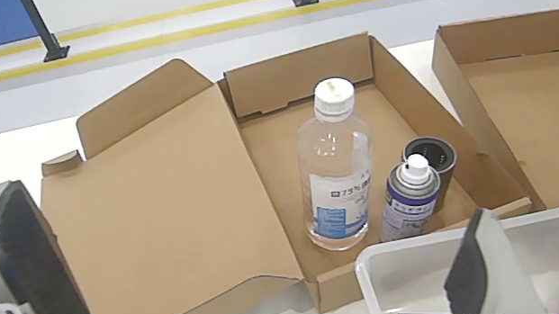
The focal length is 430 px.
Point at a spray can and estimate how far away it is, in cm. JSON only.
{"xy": [414, 183], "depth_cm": 36.3}
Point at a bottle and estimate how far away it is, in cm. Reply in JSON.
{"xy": [334, 148], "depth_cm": 35.1}
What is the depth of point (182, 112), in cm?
55.1
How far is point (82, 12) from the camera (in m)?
2.388
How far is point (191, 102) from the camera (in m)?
0.553
